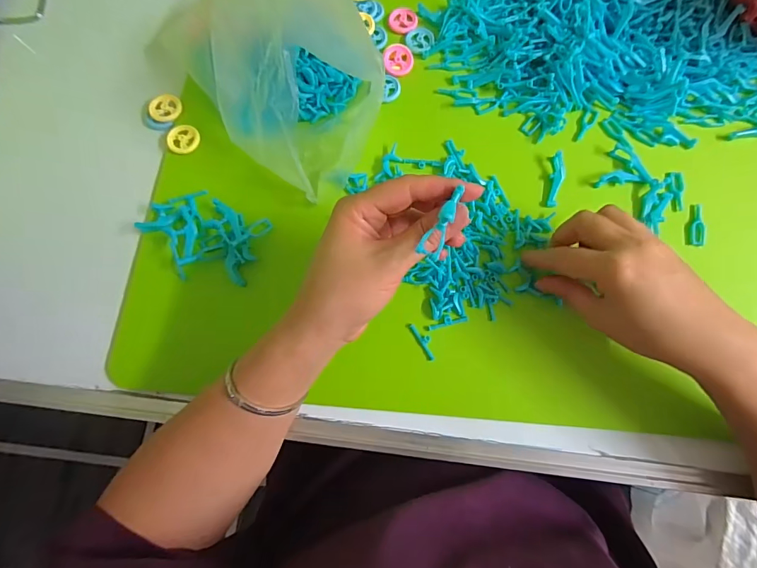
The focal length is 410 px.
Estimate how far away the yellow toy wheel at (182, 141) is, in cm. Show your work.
Opposite edges: (165, 139), (200, 139)
True span: about 3.3 cm
Span in the image = 200 - 165 = 35 px
Depth = focal length * true span / span in the image = 410 * 3.3 / 35 = 38.7 cm
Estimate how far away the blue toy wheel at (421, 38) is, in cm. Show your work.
Opposite edges: (410, 50), (430, 30)
True span: about 2.8 cm
Span in the image = sqrt((430 - 410)^2 + (50 - 30)^2) = 28 px
Depth = focal length * true span / span in the image = 410 * 2.8 / 28 = 41.0 cm
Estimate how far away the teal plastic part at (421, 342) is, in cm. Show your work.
Opposite edges: (411, 323), (433, 360)
True span: about 3.6 cm
Span in the image = sqrt((433 - 411)^2 + (360 - 323)^2) = 43 px
Depth = focal length * true span / span in the image = 410 * 3.6 / 43 = 34.3 cm
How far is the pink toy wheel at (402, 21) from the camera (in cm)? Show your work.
Opposite edges: (386, 21), (418, 21)
True span: about 3.2 cm
Span in the image = 418 - 386 = 32 px
Depth = focal length * true span / span in the image = 410 * 3.2 / 32 = 41.0 cm
